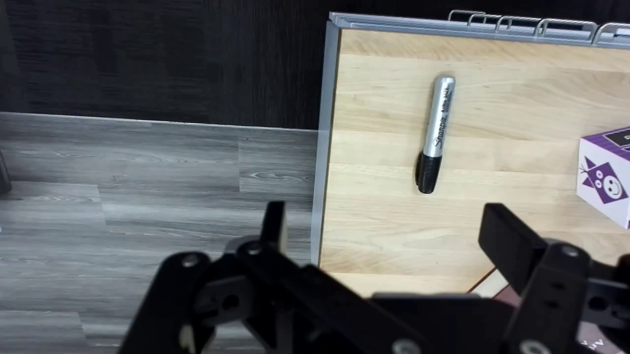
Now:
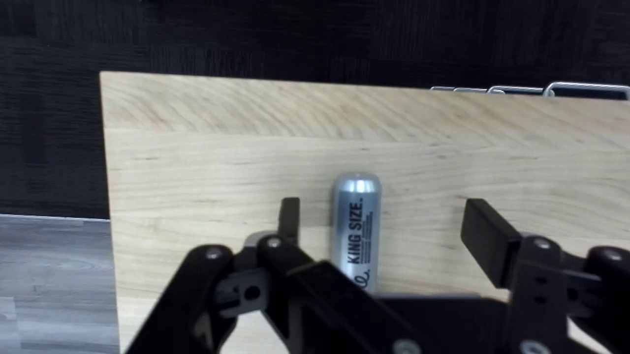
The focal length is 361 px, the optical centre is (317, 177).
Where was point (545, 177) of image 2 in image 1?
[522, 78]
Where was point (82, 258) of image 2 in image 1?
[152, 154]
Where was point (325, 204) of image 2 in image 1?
[429, 89]
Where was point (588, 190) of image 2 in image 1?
[540, 84]
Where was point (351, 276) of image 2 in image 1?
[440, 117]
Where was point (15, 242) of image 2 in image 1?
[95, 140]
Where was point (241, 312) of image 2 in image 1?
on the gripper
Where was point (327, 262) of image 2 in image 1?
on the gripper
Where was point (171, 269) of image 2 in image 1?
[358, 117]
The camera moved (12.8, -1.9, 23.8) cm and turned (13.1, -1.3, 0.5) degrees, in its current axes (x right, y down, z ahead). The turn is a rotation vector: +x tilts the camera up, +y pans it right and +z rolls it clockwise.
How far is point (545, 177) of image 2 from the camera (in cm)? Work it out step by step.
Match in image 1: (522, 78)
Lens distortion: small
Without the rotation = (522, 78) rotated by (-13.1, 1.3, -0.5) degrees = (525, 160)
Disparity in x = 525 - 545 = -20 px
Pixels from centre = 525 - 317 = 208 px
Depth = (focal length * move right - pixels from centre * move ahead) / disparity = (361 * 12.8 - 208 * 23.8) / (-20) = (4620.8 - 4950.4) / (-20) = -329.6 / (-20) = 16.5 cm
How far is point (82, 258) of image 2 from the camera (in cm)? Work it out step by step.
Match in image 1: (152, 154)
Lens distortion: small
Without the rotation = (152, 154) rotated by (-13.1, 1.3, -0.5) degrees = (160, 238)
Disparity in x = 160 - 82 = 78 px
Pixels from centre = 160 - 317 = -157 px
Depth = (focal length * move right - pixels from centre * move ahead) / disparity = (361 * 12.8 - (-157) * 23.8) / 78 = (4620.8 - (-3736.6)) / 78 = 8357.4 / 78 = 107.1 cm
